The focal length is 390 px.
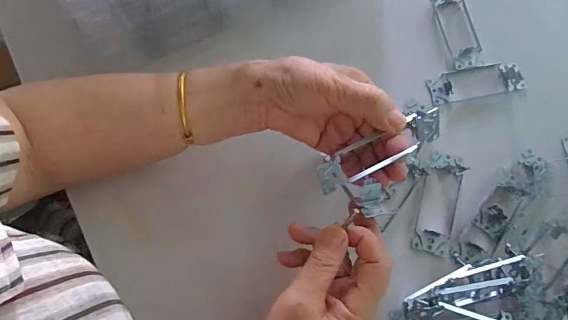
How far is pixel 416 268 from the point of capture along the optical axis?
377 millimetres

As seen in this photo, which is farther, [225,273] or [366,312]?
[225,273]

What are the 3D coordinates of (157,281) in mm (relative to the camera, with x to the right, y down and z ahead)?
(-117, 113, 360)

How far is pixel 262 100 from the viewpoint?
12.77 inches

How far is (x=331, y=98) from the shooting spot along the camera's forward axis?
0.975ft

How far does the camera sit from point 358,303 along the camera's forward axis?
0.921 ft

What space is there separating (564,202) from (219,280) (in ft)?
1.12

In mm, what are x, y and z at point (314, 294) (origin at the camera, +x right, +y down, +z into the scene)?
(22, 98, 283)

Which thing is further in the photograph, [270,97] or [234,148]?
[234,148]

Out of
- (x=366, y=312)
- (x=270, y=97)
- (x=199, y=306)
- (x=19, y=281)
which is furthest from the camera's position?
(x=199, y=306)

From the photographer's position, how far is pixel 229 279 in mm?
372

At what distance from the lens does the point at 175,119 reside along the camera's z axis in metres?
0.34

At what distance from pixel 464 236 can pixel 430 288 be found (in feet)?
0.24

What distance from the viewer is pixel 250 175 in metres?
0.39

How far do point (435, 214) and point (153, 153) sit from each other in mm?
282

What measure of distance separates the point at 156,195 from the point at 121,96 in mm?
98

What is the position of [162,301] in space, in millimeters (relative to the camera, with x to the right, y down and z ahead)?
(-111, 129, 355)

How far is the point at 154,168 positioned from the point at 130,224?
5.6 cm

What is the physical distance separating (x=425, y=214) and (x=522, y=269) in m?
0.09

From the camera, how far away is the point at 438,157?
1.333 ft

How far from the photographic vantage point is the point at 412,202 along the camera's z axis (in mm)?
395

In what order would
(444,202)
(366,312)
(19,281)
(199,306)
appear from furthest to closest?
1. (444,202)
2. (199,306)
3. (366,312)
4. (19,281)

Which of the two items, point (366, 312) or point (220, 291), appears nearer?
point (366, 312)
